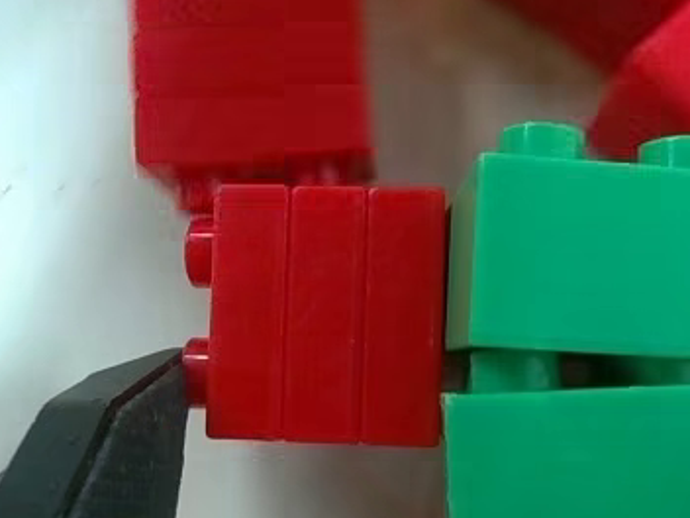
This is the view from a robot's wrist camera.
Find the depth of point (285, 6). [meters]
Around 0.103 meters
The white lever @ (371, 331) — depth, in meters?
This photo doesn't show any white lever.
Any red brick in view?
Yes
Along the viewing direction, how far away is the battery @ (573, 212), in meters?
This image doesn't seem to have a battery in it.
